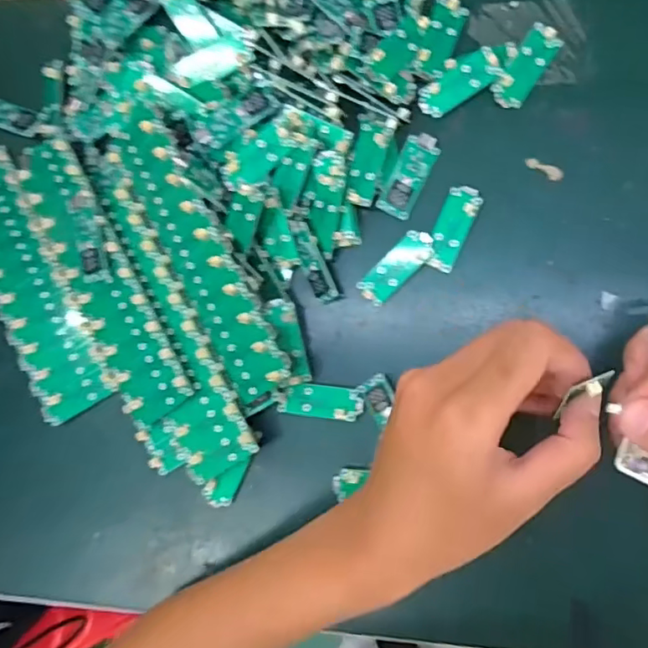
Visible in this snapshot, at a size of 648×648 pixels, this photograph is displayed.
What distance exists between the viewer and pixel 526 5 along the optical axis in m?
0.313

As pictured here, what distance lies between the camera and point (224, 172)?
35.0cm

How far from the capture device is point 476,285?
1.040 ft

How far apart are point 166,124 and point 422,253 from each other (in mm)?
172

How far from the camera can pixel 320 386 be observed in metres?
0.345

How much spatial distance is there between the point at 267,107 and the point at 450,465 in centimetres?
24.7

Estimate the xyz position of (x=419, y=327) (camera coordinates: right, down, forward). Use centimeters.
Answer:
(5.8, 0.2, 32.7)

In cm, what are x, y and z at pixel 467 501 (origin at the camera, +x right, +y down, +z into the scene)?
(5.6, 6.8, 20.9)

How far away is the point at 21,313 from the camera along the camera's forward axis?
407 millimetres

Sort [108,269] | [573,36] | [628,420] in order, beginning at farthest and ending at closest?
[108,269], [573,36], [628,420]

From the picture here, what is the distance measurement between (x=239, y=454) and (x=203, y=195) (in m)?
0.153

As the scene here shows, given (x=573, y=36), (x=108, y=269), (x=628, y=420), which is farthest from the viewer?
(x=108, y=269)

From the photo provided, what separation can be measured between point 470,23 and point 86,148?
0.257m

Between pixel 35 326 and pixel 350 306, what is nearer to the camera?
pixel 350 306

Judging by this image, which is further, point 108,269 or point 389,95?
point 108,269

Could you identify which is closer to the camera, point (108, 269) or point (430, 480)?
point (430, 480)

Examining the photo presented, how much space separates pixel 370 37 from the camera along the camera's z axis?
321 millimetres

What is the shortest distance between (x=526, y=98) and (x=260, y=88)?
159 mm

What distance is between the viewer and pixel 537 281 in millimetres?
307

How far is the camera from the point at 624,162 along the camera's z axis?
0.289m

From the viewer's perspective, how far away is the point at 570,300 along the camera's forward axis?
299 mm

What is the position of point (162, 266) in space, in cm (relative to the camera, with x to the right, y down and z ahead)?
(-9.4, -3.5, 36.4)

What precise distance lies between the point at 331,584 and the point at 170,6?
13.61 inches
